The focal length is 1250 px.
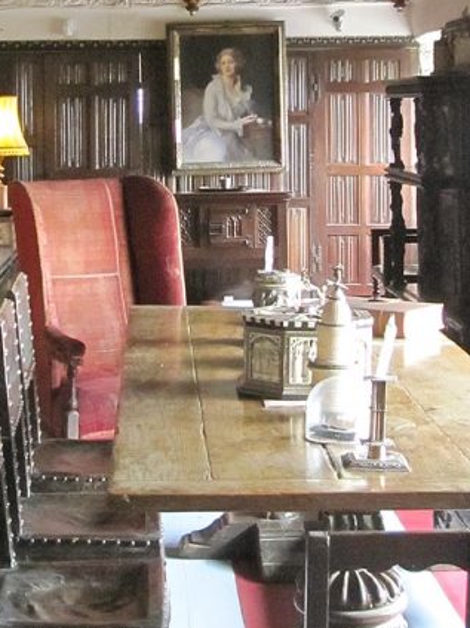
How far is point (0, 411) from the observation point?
3567mm

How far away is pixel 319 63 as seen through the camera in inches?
502

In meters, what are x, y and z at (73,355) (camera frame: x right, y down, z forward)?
(-0.69, 0.17, 5.35)

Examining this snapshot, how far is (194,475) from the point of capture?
2742 millimetres

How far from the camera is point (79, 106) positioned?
12716 millimetres

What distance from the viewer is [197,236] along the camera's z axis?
1218cm

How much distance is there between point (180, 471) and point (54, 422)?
2915 mm

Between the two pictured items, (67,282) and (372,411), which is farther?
(67,282)

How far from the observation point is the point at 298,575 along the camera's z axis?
15.5ft

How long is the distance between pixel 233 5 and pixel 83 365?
7545mm

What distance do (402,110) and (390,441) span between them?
8.71 m

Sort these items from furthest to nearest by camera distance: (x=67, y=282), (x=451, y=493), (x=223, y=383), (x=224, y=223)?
(x=224, y=223)
(x=67, y=282)
(x=223, y=383)
(x=451, y=493)

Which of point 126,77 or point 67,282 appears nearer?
point 67,282

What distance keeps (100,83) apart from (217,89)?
123 centimetres

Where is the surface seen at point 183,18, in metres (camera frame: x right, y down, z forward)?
(-0.52, -3.01, 12.54)

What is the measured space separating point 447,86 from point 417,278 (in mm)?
1504

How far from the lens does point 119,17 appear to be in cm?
1257

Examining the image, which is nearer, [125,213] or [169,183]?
[125,213]

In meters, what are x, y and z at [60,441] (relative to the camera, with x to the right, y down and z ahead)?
(-0.64, 0.46, 4.62)

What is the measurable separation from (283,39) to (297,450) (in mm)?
9957

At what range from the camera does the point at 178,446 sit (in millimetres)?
2993

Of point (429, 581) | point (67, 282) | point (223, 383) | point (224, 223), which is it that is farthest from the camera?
point (224, 223)

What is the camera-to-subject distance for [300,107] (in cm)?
1283
